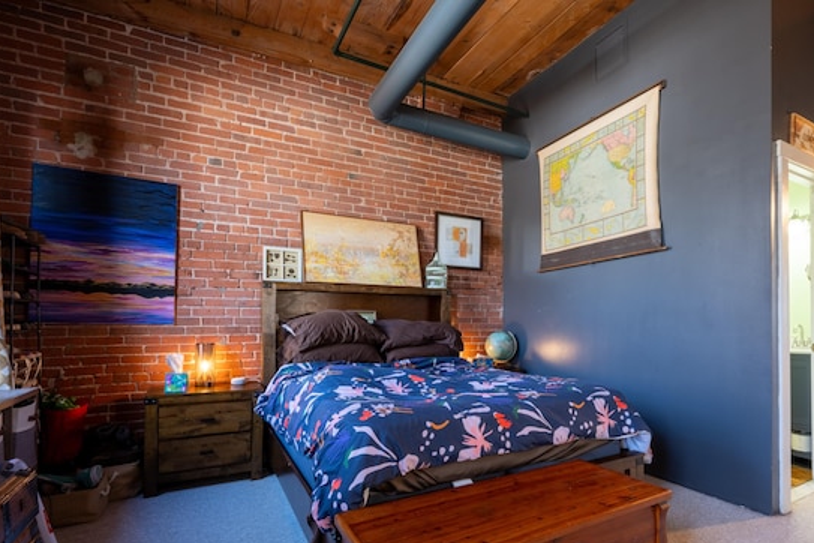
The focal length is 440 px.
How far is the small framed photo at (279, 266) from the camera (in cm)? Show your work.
Endpoints: (262, 264), (302, 264)
Real size ≈ 33.2 cm
Apparent size = 302 - 262 = 40 px
Depth = focal length * real size / apparent size = 440 * 33.2 / 40 = 365.2 cm
